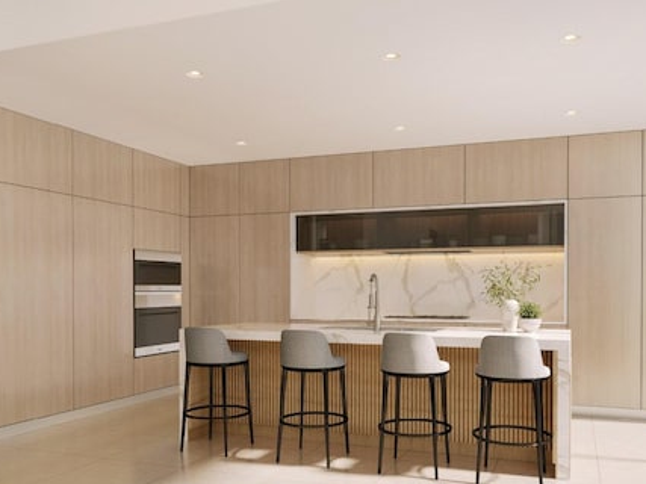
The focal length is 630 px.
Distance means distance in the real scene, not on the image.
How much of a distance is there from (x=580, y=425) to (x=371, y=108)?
3.24m

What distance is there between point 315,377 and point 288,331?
2.54ft

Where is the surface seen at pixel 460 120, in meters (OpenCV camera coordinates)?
(1.18, -1.04, 5.38)

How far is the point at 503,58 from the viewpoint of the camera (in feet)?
12.8

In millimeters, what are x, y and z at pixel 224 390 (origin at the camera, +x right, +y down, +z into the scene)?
(-720, 1097, 4643)

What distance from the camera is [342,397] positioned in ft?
14.8

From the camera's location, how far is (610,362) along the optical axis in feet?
18.5

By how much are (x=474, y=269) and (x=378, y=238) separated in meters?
1.03

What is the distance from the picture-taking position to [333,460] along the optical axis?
14.0ft

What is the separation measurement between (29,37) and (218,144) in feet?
8.63

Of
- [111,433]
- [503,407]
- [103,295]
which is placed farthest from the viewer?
[103,295]

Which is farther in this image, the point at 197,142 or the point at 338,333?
the point at 197,142

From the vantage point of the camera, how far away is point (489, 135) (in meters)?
5.88

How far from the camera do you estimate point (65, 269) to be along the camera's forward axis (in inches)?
226

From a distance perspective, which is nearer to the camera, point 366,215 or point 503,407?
point 503,407

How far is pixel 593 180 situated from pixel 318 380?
125 inches

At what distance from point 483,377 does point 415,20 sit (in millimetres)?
2103

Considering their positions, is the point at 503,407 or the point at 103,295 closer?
the point at 503,407

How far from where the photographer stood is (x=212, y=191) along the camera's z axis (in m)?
7.42

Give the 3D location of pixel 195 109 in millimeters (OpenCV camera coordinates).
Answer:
(-1029, -1075, 5203)

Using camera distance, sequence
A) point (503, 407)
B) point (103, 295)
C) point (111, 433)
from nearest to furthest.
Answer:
point (503, 407)
point (111, 433)
point (103, 295)

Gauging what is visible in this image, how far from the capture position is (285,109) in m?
5.16

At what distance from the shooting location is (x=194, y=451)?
4580 millimetres
